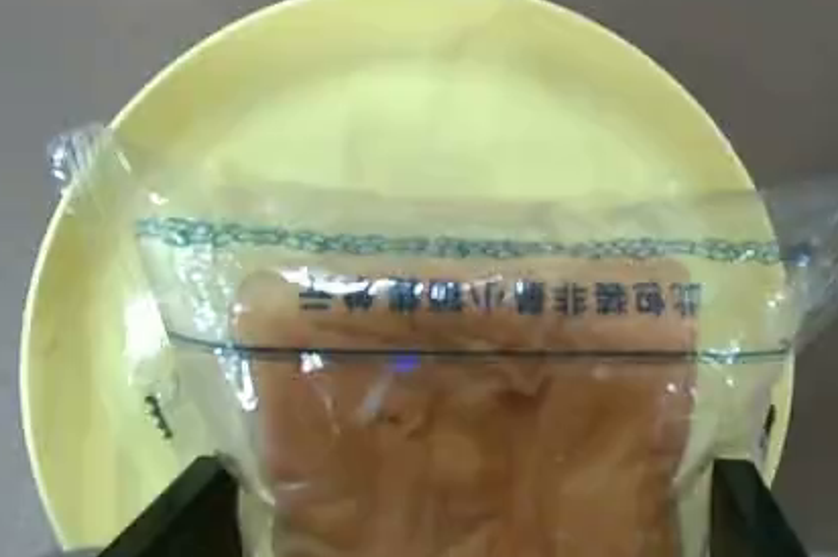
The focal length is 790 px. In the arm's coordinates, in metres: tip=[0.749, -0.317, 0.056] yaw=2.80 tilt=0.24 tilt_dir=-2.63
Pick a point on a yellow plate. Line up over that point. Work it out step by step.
Yellow plate: pixel (397, 80)
Where the gripper would land: (480, 468)
Gap right in the picture ≈ -0.017 m
Gap up in the picture ≈ 0.087 m
Picture right, in the arm's axes = (cos(yaw), sin(yaw)) = (cos(2.80), sin(2.80)) = (-0.942, 0.335)
Picture up, in the arm's axes = (-sin(yaw), cos(yaw)) = (-0.335, -0.942)
Move = gap right × picture right + gap up × picture up = -0.017 × (-0.942, 0.335) + 0.087 × (-0.335, -0.942) = (-0.013, -0.088) m
Target = tip + move = (0.749, -0.317) + (-0.013, -0.088) = (0.736, -0.405) m
Distance to move = √((-0.013)² + (-0.088)²) = 0.089 m
Already lined up (within 0.02 m)? 0.089 ≥ 0.02, so no
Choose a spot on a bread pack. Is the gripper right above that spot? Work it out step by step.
Bread pack: pixel (470, 383)
Where the gripper would land: (480, 468)
Gap right in the picture ≈ -0.003 m
Gap up in the picture ≈ 0.021 m
Picture right, in the arm's axes = (cos(yaw), sin(yaw)) = (cos(2.80), sin(2.80)) = (-0.942, 0.335)
Picture up, in the arm's axes = (-sin(yaw), cos(yaw)) = (-0.335, -0.942)
Move = gap right × picture right + gap up × picture up = -0.003 × (-0.942, 0.335) + 0.021 × (-0.335, -0.942) = (-0.004, -0.021) m
Target = tip + move = (0.749, -0.317) + (-0.004, -0.021) = (0.745, -0.338) m
Distance to move = √((-0.004)² + (-0.021)²) = 0.021 m
Lined up (within 0.02 m)? 0.021 ≥ 0.02, so no
